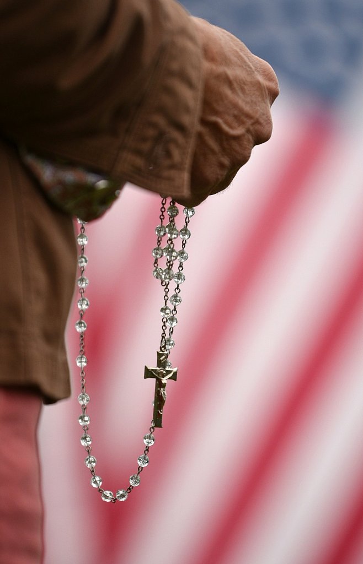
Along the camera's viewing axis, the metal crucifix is 0.61 m out.
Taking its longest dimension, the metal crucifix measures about 0.04 m.
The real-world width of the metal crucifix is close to 0.02 m.
